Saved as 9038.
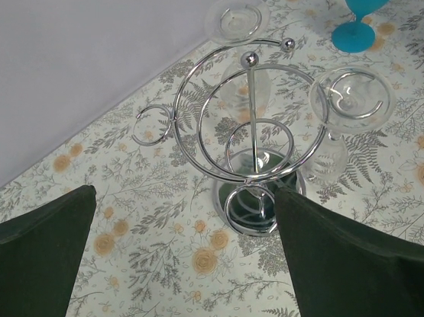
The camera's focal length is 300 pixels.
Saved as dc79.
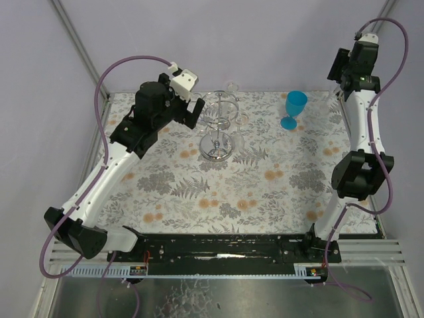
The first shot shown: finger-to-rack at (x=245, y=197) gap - 336 millimeters
